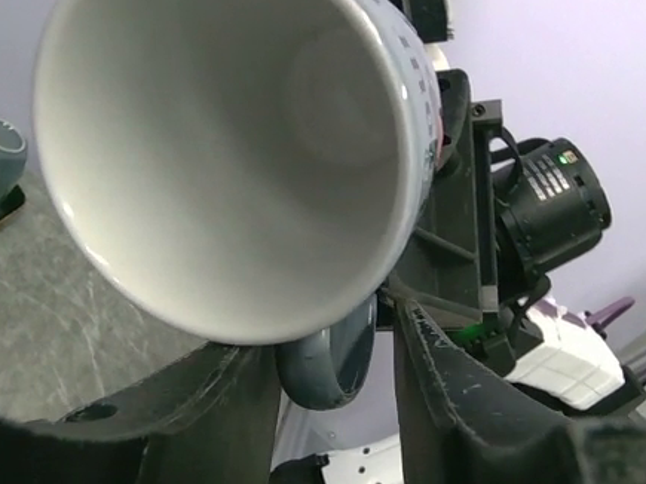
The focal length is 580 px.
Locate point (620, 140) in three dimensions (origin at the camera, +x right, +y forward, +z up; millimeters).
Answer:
(379, 715, 130)

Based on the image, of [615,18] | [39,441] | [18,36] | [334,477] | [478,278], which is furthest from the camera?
[18,36]

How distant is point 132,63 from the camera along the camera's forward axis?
0.098 meters

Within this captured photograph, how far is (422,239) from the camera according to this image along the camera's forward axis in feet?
0.613

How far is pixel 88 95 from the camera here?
94mm

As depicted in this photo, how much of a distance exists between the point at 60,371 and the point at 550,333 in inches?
18.94

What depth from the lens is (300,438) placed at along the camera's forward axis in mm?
833

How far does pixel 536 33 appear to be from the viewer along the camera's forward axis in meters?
0.681

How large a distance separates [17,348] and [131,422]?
597mm

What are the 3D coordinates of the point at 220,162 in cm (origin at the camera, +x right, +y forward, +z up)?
(-2.0, 11.6, 1.6)

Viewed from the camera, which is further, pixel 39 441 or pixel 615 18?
pixel 615 18

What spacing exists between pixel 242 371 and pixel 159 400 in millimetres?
20

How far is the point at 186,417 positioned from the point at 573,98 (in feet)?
2.424

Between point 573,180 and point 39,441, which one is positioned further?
point 573,180

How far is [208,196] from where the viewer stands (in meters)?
0.113

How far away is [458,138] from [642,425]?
0.187 m

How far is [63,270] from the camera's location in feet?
2.300

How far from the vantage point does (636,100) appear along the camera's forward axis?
695 millimetres

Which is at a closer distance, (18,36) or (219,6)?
(219,6)

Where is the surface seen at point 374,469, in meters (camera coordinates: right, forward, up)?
(0.050, 0.551, -0.217)

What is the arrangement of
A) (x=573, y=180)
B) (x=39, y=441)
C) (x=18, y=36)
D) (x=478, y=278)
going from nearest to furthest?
(x=39, y=441) < (x=478, y=278) < (x=573, y=180) < (x=18, y=36)

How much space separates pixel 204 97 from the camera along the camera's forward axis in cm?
11.2

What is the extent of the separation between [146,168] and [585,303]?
2.682 feet
